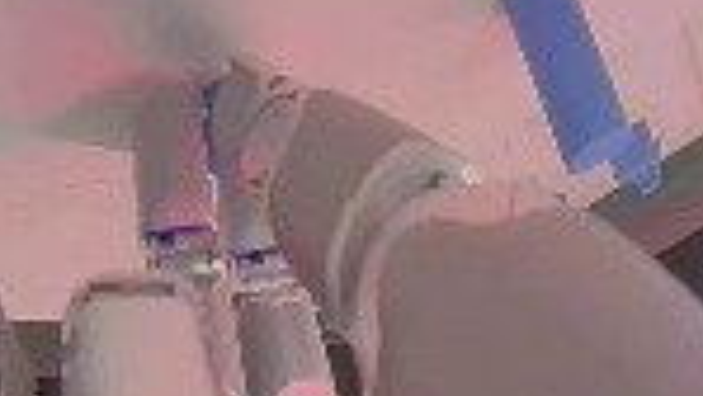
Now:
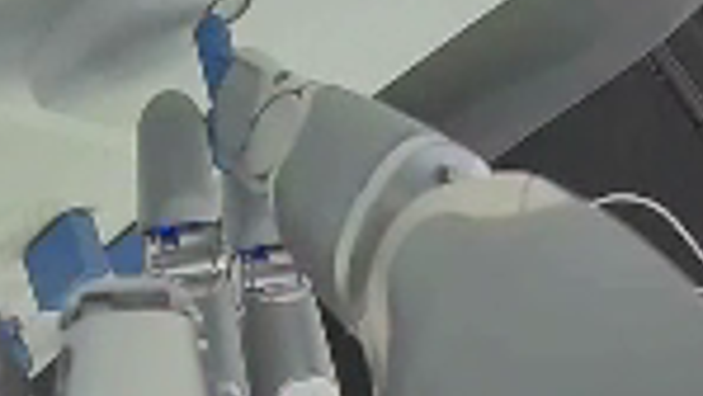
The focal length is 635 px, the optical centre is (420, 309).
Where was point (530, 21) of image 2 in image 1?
out of view
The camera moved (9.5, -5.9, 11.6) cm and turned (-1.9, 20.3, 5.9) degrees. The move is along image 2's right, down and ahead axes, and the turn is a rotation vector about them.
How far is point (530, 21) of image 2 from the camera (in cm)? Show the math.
In image 1: out of view, so can't triangulate
Depth by eye ≈ 30.5 cm
